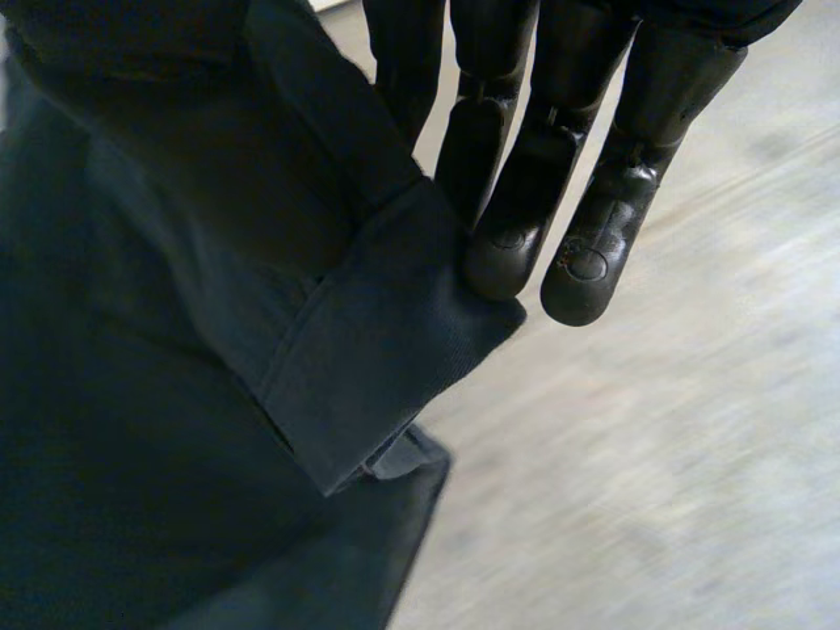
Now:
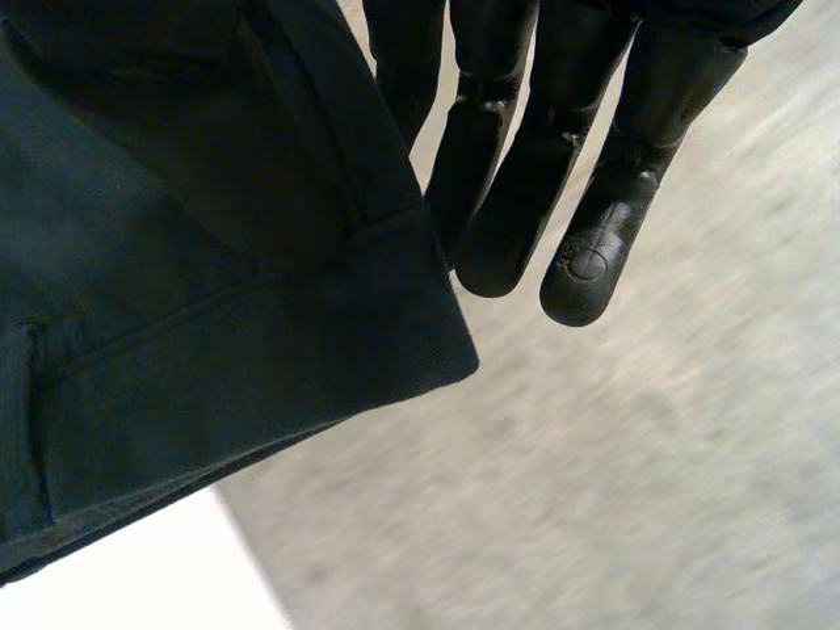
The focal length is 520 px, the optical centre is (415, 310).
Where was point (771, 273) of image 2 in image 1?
[773, 409]
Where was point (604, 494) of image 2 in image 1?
out of view
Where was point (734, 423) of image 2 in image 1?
[729, 576]
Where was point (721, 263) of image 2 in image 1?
[724, 388]
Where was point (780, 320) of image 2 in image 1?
[781, 463]
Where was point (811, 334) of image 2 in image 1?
[813, 484]
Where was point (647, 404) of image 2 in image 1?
[635, 538]
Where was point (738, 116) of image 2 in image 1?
[748, 240]
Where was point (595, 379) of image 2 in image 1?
[579, 498]
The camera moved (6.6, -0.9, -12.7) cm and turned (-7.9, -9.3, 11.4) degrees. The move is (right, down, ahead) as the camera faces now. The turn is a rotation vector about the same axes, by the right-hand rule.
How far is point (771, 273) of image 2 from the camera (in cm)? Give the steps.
Match in image 1: (773, 409)
Lens distortion: small
With the camera's turn undone = (773, 409) rotated by (7.9, 9.3, -11.4) degrees = (918, 254)
Parallax in x = 918 - 771 = 147 px
Pixels from centre = 918 - 415 = 503 px
Depth = (focal length * move right - pixels from centre * move ahead) / parallax = (520 * 6.6 - 503 * (-12.7)) / 147 = (3432 - (-6388.1)) / 147 = 9820.1 / 147 = 66.8 cm
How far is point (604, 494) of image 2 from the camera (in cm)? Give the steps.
Match in image 1: out of view, so can't triangulate
Estimated depth ~ 65.0 cm
